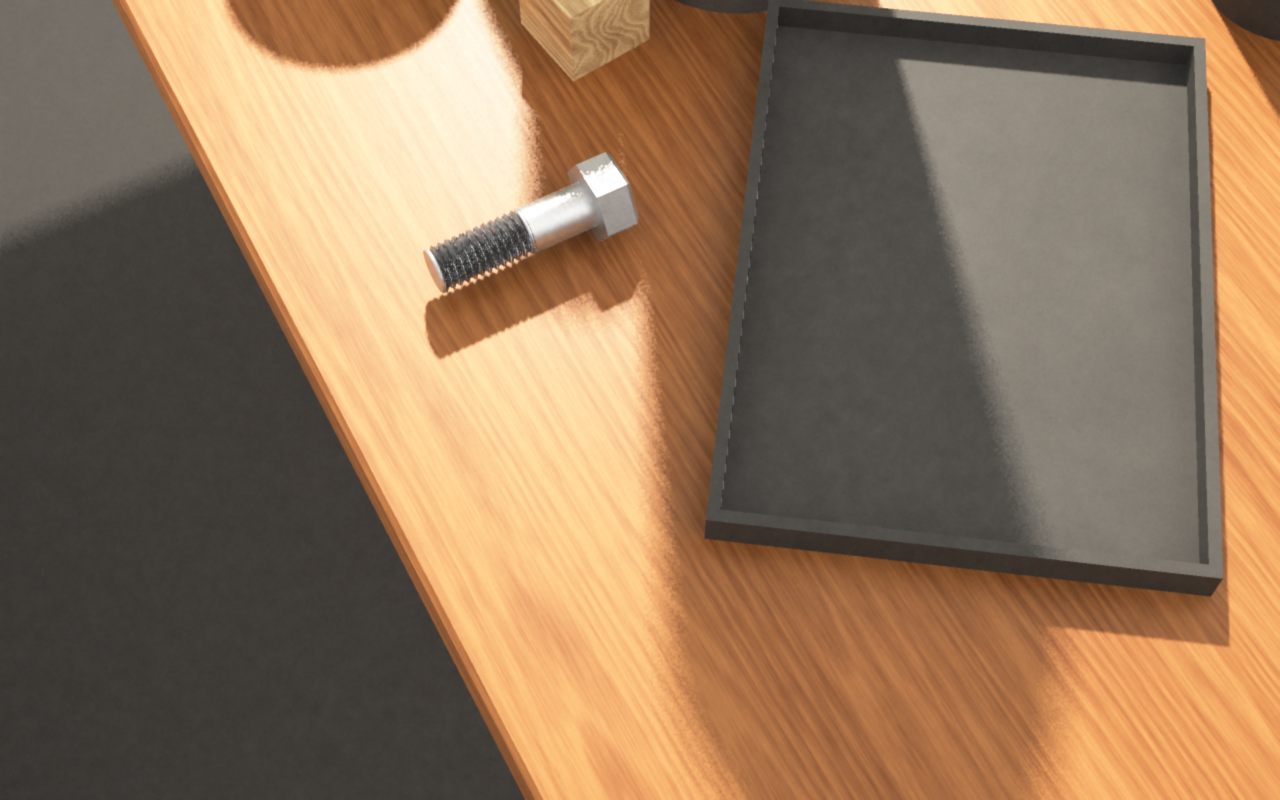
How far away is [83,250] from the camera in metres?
1.52

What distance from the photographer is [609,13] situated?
61.5 centimetres

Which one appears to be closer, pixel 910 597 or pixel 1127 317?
pixel 910 597

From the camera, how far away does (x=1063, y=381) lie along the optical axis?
1.867 feet

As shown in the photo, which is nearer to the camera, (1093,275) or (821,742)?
(821,742)

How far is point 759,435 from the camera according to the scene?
560 millimetres

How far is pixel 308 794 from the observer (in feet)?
4.24

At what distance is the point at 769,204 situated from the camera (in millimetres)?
602

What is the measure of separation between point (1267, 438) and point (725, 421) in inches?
6.61

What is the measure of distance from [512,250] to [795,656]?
15.8cm

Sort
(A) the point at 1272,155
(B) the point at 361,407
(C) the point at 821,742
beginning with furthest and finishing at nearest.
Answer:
(A) the point at 1272,155
(B) the point at 361,407
(C) the point at 821,742

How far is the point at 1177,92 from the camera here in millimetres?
625

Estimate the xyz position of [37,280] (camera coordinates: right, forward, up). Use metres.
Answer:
(-0.497, 1.507, 0.099)

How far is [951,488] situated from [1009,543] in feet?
0.09

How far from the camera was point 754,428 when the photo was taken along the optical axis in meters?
0.56

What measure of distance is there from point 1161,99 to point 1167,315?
0.09m

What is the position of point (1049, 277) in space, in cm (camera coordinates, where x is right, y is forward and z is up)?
(13.2, 58.8, 3.9)
